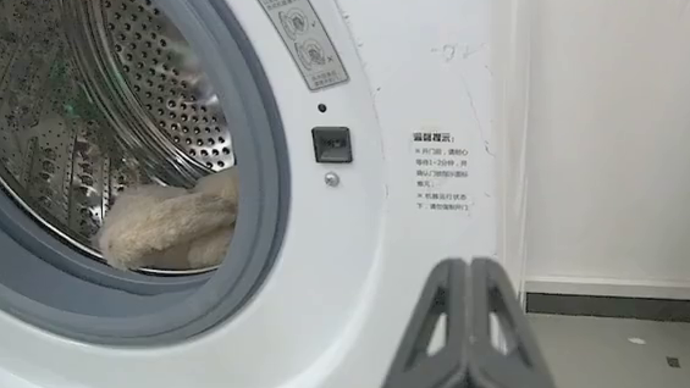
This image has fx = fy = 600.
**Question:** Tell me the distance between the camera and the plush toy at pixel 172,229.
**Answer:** about 57.1cm

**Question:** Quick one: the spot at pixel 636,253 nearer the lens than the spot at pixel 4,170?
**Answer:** no

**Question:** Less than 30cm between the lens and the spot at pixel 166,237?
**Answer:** no

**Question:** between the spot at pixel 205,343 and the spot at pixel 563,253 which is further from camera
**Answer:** the spot at pixel 563,253

